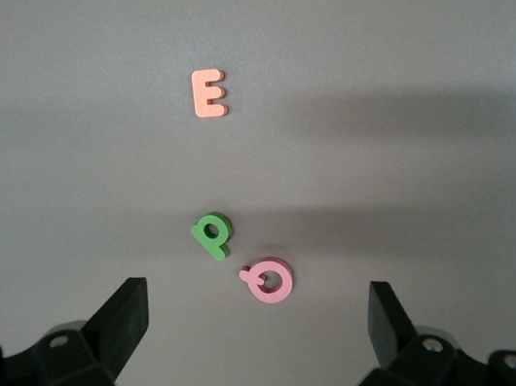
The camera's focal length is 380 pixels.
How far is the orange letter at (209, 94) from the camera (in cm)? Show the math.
Real span ≈ 3.1 cm
Edge pixels: (207, 69), (211, 115)
Apparent span = √((211 - 207)² + (115 - 69)²) = 46 px
Depth = focal length · real span / apparent span = 380 · 3.1 / 46 = 25.6 cm
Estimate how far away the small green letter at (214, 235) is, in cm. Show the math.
Real span ≈ 2.6 cm
Edge pixels: (204, 246), (229, 222)
Apparent span = √((229 - 204)² + (246 - 222)²) = 35 px
Depth = focal length · real span / apparent span = 380 · 2.6 / 35 = 28.2 cm
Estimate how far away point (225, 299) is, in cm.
28.5
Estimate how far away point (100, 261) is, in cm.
29.0
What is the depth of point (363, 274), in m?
0.27
